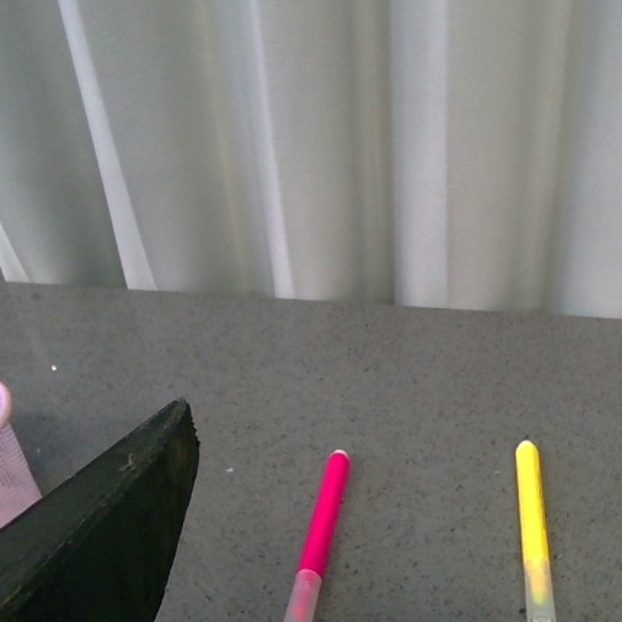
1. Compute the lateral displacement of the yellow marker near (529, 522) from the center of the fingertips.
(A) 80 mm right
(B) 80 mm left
(A) 80 mm right
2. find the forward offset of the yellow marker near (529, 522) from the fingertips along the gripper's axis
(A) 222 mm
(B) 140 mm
(A) 222 mm
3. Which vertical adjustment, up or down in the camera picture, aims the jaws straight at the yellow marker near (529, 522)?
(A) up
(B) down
(B) down
